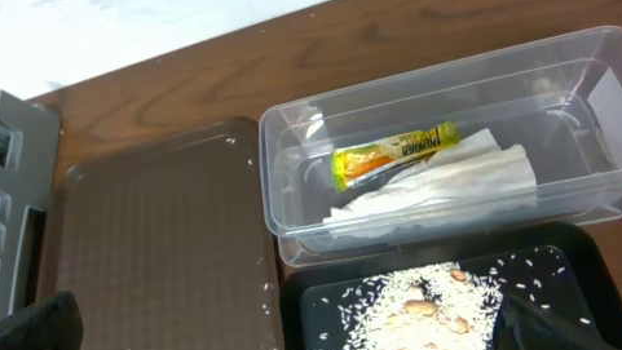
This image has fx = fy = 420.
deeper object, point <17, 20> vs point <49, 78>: Point <49, 78>
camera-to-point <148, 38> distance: 58.3 cm
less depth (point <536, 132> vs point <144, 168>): Point <536, 132>
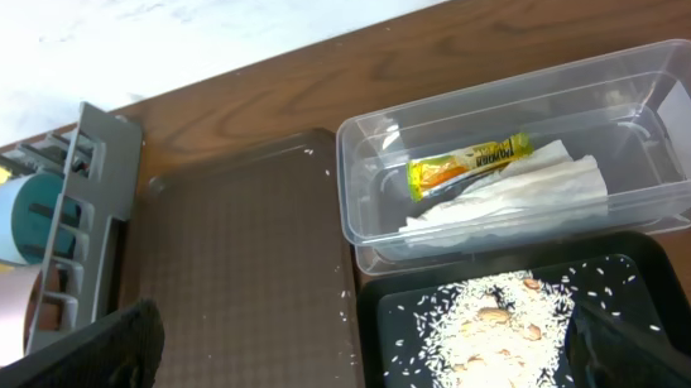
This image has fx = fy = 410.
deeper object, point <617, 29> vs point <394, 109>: Point <617, 29>
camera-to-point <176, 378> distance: 46.3 cm
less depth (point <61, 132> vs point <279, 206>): Point <279, 206>
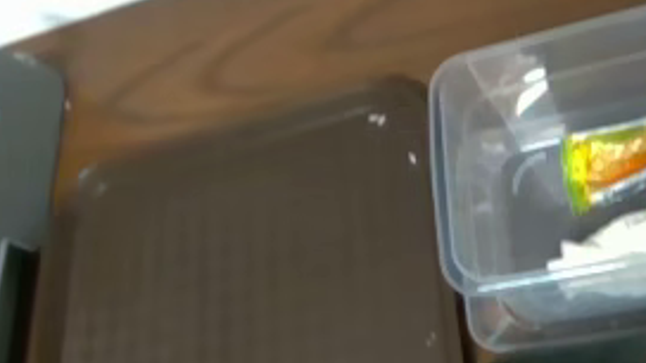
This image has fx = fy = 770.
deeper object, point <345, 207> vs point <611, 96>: Point <345, 207>
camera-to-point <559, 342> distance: 40.6 cm
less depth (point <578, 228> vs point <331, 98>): Point <578, 228>
